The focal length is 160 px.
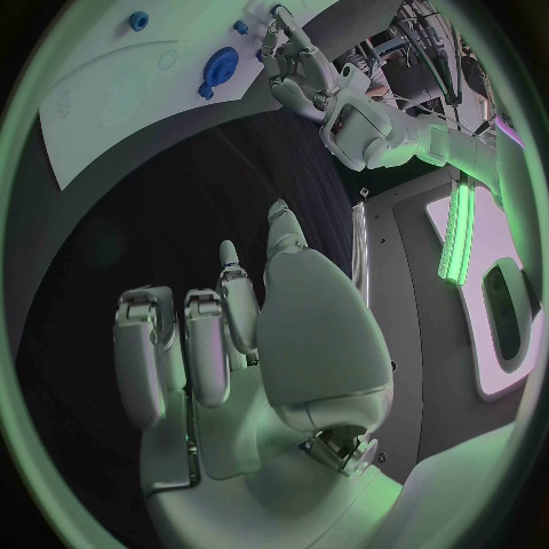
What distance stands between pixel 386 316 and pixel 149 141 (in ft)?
6.11

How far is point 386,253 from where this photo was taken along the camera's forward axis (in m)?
1.67

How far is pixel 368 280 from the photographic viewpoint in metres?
1.68

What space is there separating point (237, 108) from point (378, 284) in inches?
74.21

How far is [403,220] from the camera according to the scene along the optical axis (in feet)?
5.50

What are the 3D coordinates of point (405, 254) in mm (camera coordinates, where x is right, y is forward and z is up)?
(1627, 1433, 190)

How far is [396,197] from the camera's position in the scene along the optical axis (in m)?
2.00

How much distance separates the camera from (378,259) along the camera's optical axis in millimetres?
1732

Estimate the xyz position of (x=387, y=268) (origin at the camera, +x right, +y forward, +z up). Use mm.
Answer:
(1416, 1557, 57)

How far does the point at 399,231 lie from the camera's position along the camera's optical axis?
164.6 centimetres

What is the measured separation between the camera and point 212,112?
26.1cm

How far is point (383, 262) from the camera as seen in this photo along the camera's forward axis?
1632mm

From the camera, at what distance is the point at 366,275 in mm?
1747

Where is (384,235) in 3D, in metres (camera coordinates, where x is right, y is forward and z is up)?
(1.645, 1.835, 0.451)
